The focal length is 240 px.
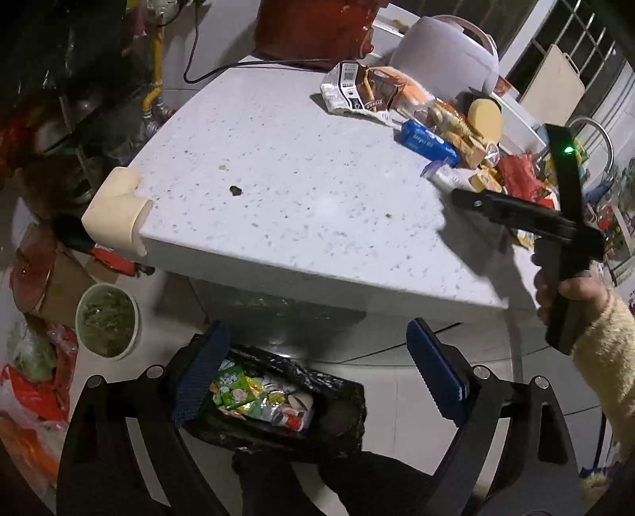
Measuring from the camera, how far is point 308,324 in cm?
37.3

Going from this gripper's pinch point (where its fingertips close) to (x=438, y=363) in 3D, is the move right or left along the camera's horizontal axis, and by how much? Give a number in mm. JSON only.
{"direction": "right", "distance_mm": 47}

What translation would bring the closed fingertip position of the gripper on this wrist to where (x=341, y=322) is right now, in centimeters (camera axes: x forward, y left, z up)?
(22.2, -3.5, -6.2)

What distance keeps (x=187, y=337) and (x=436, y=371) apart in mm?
880

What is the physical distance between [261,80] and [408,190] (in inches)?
9.69

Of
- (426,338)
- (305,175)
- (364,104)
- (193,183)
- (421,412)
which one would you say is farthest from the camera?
(421,412)

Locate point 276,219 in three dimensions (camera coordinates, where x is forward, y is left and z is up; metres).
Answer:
(0.158, 0.028, 0.025)

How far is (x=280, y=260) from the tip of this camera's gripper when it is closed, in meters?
0.042

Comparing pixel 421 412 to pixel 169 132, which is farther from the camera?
pixel 421 412

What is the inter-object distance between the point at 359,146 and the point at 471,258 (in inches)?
6.28

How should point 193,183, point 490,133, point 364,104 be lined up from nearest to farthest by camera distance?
1. point 193,183
2. point 364,104
3. point 490,133

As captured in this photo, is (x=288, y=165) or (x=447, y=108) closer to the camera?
(x=288, y=165)

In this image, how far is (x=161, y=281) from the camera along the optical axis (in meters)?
0.808

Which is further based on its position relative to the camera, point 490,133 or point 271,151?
point 490,133

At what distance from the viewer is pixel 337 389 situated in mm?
461

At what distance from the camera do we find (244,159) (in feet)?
0.581

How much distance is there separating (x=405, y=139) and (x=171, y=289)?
91.0 centimetres

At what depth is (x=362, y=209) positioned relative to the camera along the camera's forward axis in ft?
0.609

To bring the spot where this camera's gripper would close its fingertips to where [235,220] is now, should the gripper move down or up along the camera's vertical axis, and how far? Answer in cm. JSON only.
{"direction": "up", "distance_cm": 5.8}

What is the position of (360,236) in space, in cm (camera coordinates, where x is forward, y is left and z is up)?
(17.1, -2.9, 1.4)

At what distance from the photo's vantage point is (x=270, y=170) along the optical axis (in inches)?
7.01

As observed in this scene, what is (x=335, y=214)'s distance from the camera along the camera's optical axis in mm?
174

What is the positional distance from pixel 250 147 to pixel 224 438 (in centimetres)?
50.4

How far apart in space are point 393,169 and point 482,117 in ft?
0.824

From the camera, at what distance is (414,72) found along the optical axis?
0.323 m

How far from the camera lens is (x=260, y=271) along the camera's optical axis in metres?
0.149

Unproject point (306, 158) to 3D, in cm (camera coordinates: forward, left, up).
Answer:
(19.7, 1.0, 8.5)
